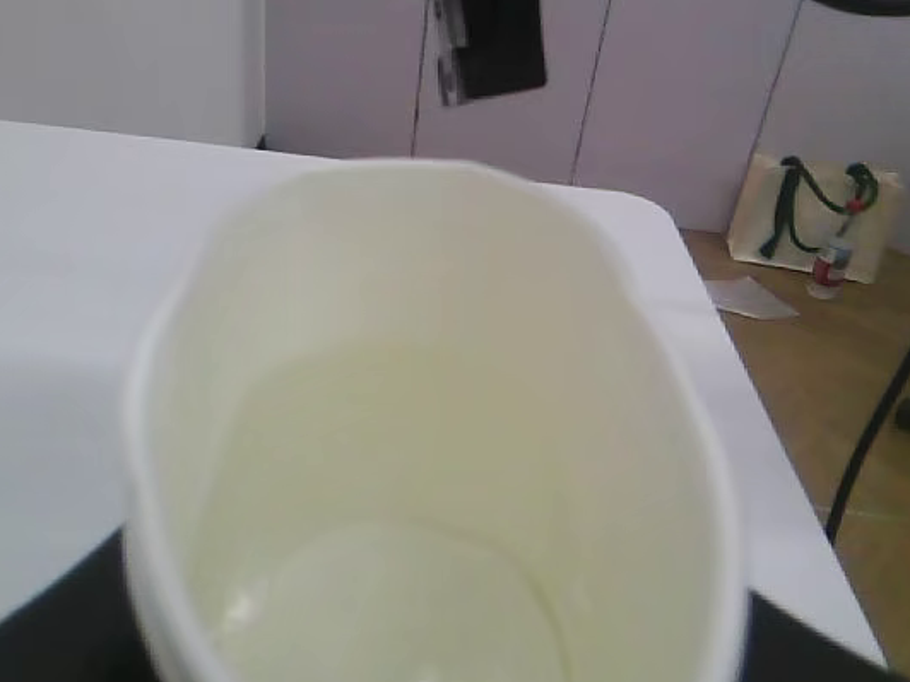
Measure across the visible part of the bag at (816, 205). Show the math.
Actual size ≈ 25.2 cm
Opposite edges: (806, 270), (824, 164)
Size in pixels = √((824 − 806)² + (270 − 164)²) = 108 px
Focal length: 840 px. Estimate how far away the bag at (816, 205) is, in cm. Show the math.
Distance from the camera = focal length × actual size / size in pixels = 840 × 25.2 / 108 = 196.0 cm
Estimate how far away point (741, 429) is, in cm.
31.3
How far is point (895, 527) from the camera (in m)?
1.240
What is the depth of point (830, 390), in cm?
156.3
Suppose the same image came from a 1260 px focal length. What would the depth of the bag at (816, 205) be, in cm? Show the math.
Distance from the camera = focal length × actual size / size in pixels = 1260 × 25.2 / 108 = 294.0 cm
